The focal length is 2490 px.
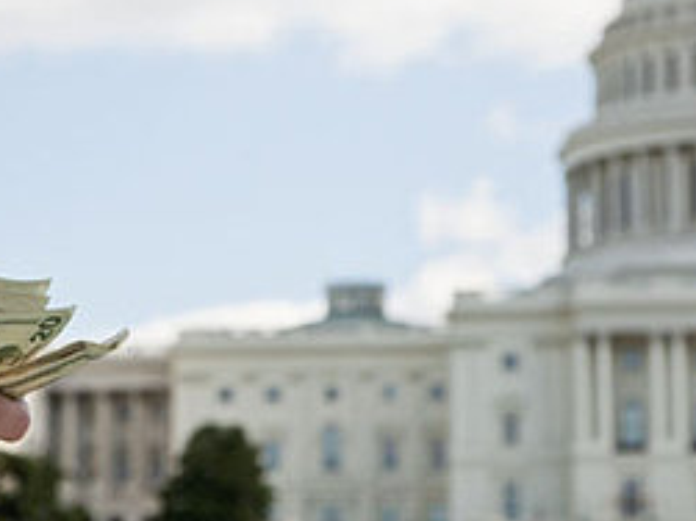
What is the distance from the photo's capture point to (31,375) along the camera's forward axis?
4781 mm

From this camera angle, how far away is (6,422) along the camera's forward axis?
490 cm

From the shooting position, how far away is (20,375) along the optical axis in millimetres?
4770

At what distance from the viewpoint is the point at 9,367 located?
4.74m

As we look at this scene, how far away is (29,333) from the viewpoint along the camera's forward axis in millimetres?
4637

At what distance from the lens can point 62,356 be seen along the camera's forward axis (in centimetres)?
474

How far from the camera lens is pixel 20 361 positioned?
15.5 feet
